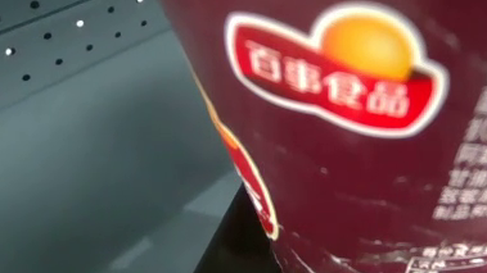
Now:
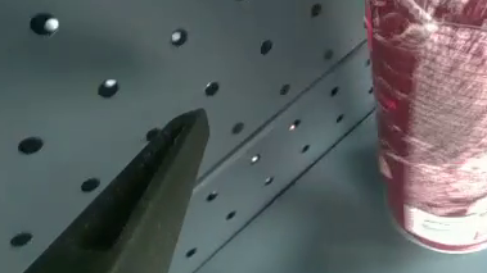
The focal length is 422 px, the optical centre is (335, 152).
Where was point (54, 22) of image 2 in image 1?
out of view
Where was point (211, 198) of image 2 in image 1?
[47, 37]
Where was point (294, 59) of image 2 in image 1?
out of view
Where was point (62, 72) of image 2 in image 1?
out of view
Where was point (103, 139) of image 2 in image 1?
out of view
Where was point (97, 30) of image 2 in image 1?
out of view
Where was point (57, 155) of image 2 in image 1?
out of view
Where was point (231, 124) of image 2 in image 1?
out of view
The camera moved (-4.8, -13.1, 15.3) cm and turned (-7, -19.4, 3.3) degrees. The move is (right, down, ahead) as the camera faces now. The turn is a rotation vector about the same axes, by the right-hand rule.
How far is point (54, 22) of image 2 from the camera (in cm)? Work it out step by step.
Same point in image 1: out of view, so can't triangulate
Estimated depth ~ 9.8 cm
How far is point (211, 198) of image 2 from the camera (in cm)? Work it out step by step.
Same point in image 1: (47, 37)
Lens distortion: small
Corrected for the turn = (47, 37) rotated by (7, 19.4, -3.3) degrees = (210, 13)
Shift in y = 13 - 198 = -185 px
Pixels from centre = 13 - 152 = -139 px
Depth = (focal length * move down - pixels from centre * move ahead) / shift = (422 * (-13.1) - (-139) * 15.3) / (-185) = (-5528.2 - (-2126.7)) / (-185) = -3401.5 / (-185) = 18.4 cm
